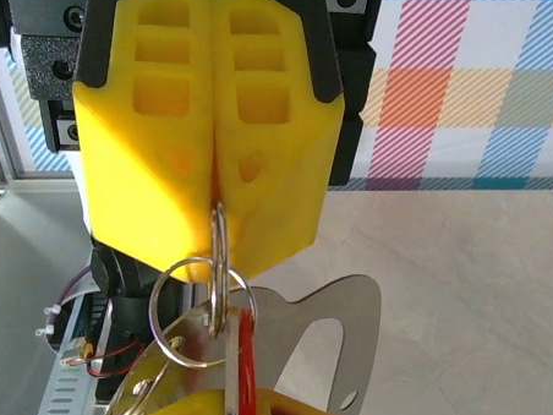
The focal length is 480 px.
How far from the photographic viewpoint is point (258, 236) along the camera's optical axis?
81 mm

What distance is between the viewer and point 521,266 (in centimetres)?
60.5

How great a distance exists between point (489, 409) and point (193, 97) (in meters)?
0.45

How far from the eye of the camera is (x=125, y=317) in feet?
1.39

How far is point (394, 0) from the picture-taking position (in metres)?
0.64

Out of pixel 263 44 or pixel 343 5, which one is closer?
pixel 263 44

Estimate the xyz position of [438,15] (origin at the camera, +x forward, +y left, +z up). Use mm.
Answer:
(655, -207, 246)

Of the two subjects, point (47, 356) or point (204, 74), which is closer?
point (204, 74)

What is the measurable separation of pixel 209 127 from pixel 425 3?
0.64 metres

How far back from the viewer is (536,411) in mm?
437

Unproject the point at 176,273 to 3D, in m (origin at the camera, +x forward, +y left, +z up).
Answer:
(0.082, 0.017, -0.012)

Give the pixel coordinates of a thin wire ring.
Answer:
[191,311]

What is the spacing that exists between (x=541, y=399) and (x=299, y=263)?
0.27 metres

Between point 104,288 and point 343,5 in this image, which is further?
point 104,288

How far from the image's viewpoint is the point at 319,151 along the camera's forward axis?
8.8 cm

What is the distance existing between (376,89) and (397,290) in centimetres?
29.9

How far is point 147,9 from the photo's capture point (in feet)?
0.32

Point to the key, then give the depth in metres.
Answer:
(245,366), 0.073 metres

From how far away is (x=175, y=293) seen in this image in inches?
17.75
